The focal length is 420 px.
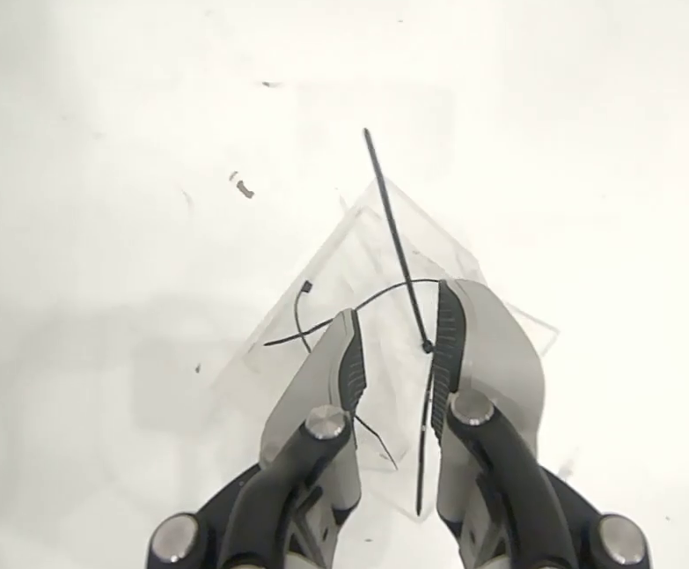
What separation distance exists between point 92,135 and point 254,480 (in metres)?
0.149

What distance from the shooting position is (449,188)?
0.182 m

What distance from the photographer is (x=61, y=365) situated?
0.166m

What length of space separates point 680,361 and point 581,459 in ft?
0.248

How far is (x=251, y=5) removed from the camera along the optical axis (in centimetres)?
17.0

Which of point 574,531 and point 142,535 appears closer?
point 574,531

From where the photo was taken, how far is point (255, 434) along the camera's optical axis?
0.577 feet

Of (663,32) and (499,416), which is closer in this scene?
(499,416)

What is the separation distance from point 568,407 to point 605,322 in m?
0.046

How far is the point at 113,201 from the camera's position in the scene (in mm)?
166

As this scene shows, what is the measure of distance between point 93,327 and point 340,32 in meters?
0.153

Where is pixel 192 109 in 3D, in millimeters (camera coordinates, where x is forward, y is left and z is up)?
(169, 57, 68)

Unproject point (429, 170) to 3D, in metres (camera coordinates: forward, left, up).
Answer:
(0.181, -0.039, 0.050)

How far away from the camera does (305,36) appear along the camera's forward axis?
17.3 centimetres

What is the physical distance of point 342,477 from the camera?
80mm

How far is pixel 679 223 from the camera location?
7.74 inches

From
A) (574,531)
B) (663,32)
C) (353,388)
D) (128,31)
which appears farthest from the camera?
(663,32)

